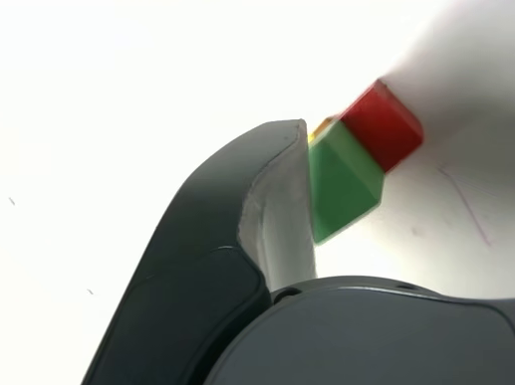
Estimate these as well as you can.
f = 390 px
Q: Does a band rising from the image's bottom edge touch the small red cube near (x=378, y=118) before it touches the small solid green cube near (x=347, y=178)?
A: no
Q: If the picture were mirrored top-to-bottom, would the small red cube near (x=378, y=118) then sit nearer the bottom edge than the small solid green cube near (x=347, y=178)?
A: yes
